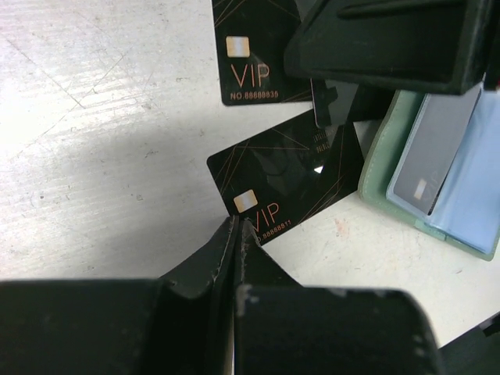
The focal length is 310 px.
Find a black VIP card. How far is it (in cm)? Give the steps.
Position in the image: (285, 173)
Edge pixels: (271, 128), (312, 215)
Apparent span = sqrt((312 - 271)**2 + (215 - 128)**2) = 96 px
Physical span ~ 5.3 cm
Distance = focal length * physical span / apparent span = 310 * 5.3 / 96 = 17.1 cm
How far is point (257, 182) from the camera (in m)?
0.15
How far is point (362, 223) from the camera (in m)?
0.18
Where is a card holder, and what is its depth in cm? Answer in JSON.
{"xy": [384, 155], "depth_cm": 15.9}
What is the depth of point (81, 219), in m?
0.13
